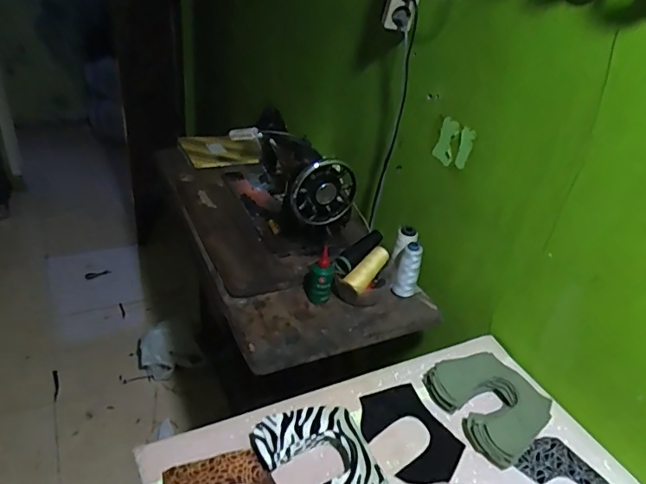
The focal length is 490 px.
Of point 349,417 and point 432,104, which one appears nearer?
point 349,417

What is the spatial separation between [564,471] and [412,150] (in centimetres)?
62.0

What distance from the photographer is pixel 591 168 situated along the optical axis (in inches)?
26.48

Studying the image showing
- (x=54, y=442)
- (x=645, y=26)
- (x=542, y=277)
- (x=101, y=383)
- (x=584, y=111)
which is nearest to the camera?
(x=645, y=26)

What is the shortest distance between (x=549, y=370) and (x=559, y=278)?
0.539 ft

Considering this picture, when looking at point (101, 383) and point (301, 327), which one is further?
point (101, 383)

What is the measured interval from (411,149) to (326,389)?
0.524m

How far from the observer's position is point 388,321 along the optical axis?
36.15 inches

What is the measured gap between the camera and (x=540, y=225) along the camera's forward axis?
770 mm

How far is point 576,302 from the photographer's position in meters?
0.739

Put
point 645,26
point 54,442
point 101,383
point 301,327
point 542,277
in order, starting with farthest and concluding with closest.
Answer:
point 101,383
point 54,442
point 301,327
point 542,277
point 645,26

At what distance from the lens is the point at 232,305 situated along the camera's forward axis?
906 millimetres

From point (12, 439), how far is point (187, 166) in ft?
2.994

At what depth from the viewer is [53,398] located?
149.6 cm

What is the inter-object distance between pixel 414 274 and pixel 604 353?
0.342 m

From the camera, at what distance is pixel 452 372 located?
2.487 ft

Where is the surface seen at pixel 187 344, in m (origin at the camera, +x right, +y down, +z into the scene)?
(-0.435, 0.328, 1.585)

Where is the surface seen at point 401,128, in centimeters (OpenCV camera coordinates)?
(16.1, -23.2, 101.0)

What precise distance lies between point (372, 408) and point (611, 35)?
59.2 cm

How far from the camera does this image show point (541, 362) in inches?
32.59

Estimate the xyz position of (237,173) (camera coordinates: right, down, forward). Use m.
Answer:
(-0.222, -0.178, 1.282)

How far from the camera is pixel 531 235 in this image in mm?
789

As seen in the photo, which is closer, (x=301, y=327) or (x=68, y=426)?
(x=301, y=327)
